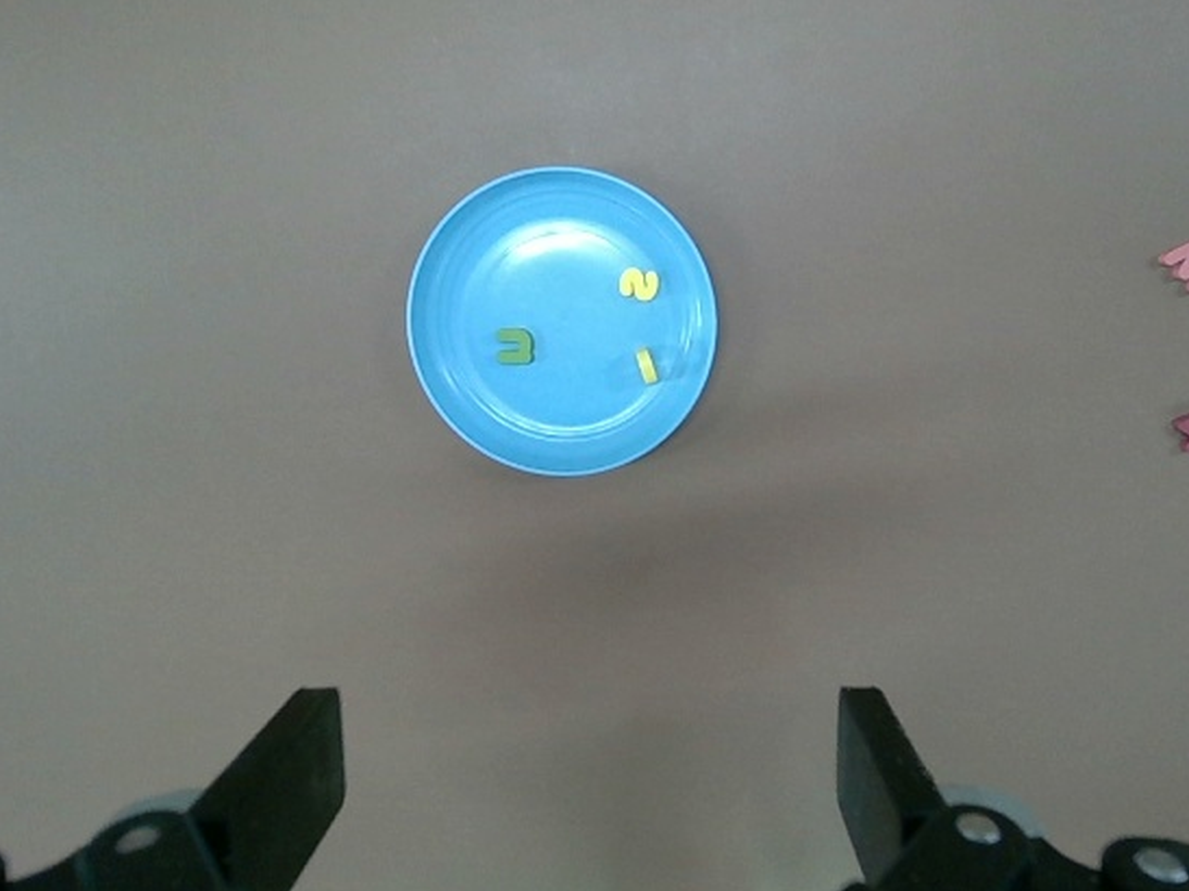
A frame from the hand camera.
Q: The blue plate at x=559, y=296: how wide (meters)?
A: 0.197 m.
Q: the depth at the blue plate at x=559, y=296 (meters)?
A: 0.552 m.
